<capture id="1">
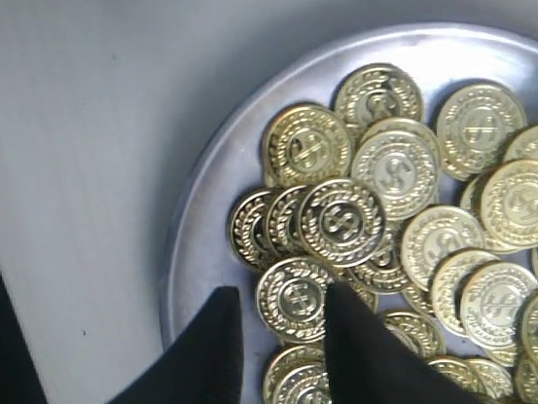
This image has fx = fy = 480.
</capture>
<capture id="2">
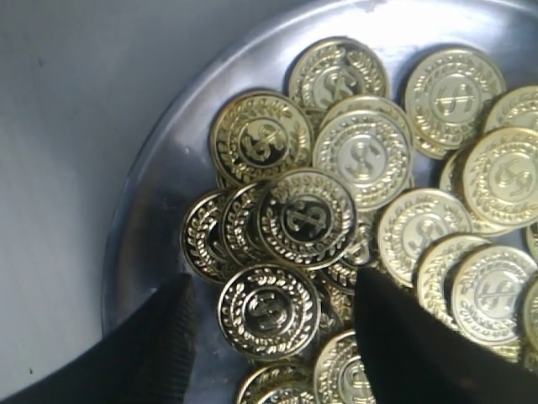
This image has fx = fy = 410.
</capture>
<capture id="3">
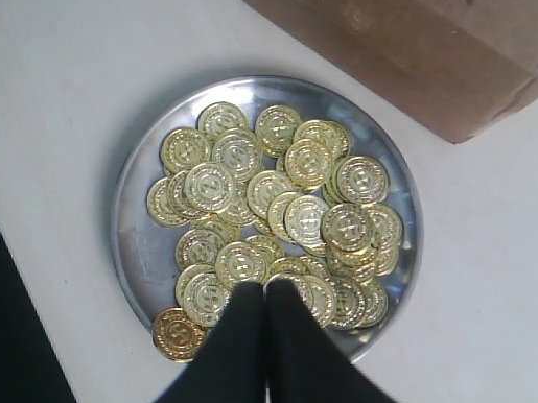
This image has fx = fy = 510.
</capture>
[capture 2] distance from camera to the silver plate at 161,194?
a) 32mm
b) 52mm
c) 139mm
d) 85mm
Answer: c)
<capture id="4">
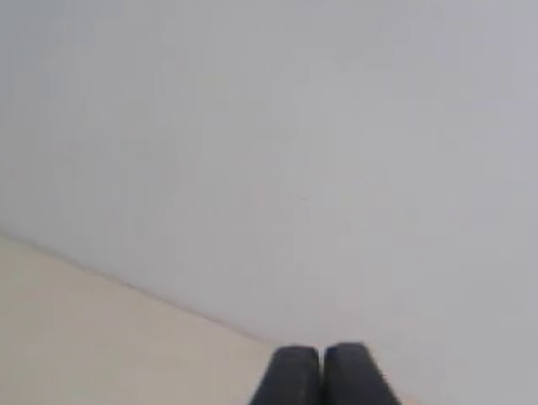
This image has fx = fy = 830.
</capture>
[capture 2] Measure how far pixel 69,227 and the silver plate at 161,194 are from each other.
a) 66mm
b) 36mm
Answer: b)
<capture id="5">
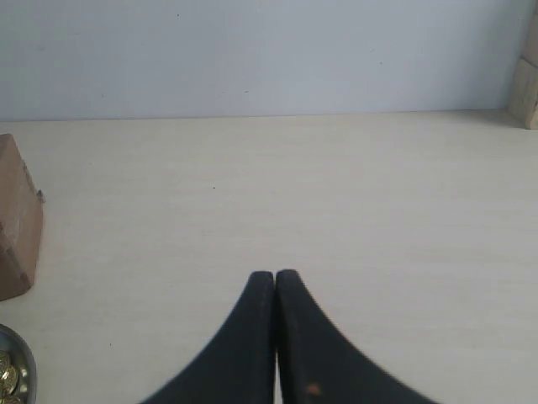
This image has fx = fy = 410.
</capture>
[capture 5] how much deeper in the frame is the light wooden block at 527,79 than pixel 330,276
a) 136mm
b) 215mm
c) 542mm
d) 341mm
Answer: b)
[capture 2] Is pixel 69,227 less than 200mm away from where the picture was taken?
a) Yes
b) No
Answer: a)
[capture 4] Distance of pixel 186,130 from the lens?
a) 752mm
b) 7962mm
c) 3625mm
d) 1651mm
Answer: a)
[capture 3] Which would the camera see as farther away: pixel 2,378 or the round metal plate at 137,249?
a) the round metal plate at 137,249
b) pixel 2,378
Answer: b)
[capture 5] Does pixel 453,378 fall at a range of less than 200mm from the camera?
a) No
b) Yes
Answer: a)
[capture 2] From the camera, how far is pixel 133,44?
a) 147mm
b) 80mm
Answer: a)
